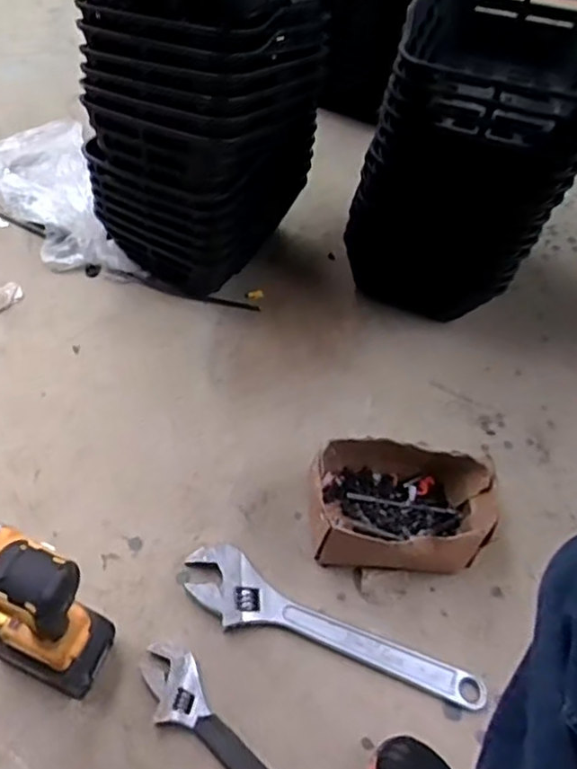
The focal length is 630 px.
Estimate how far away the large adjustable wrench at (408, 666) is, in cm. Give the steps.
Edges: (187, 557), (476, 712)
Real span across the line of sight ~ 37.9 cm
Span in pixels = sqrt((476 - 187)**2 + (712 - 557)**2) = 328 px
Depth = focal length * real span / span in pixels = 630 * 37.9 / 328 = 72.8 cm
